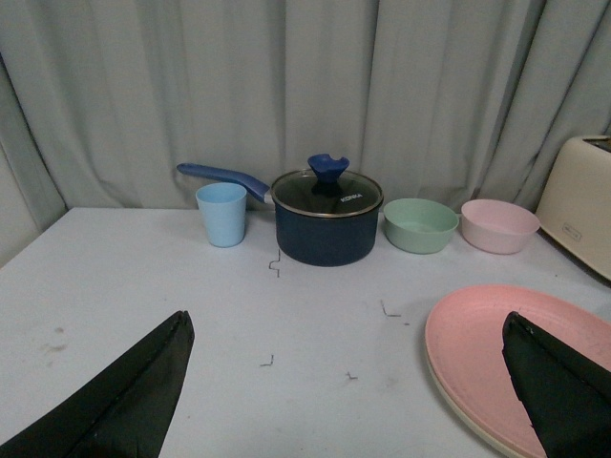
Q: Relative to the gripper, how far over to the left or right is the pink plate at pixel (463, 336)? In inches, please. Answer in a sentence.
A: That's 6.8 in to the right.
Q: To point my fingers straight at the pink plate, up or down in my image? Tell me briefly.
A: Needs to go down.
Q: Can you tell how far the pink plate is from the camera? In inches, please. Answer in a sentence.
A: It's about 17.0 in away.
